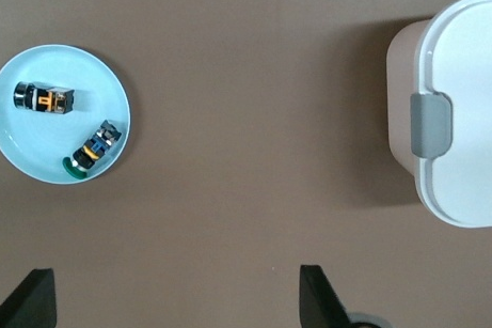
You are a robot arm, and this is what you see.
side-to-side offset of the green-capped switch @ (91, 154) from fingertips
A) 0.137 m to the left
B) 0.137 m to the right
Answer:
A)
alignment move for the white lidded box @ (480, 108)?
A) 0.278 m to the right and 0.051 m down
B) 0.278 m to the left and 0.051 m down
C) 0.278 m to the left and 0.051 m up
D) 0.278 m to the right and 0.051 m up
Answer:
D)
What depth would a depth sensor at the camera report for the orange switch @ (46, 99)?
A) 0.515 m
B) 1.386 m
C) 0.845 m
Answer:
A)
i need the depth for the green-capped switch @ (91, 154)
A) 0.329 m
B) 0.847 m
C) 1.360 m
D) 0.528 m
Answer:
D)
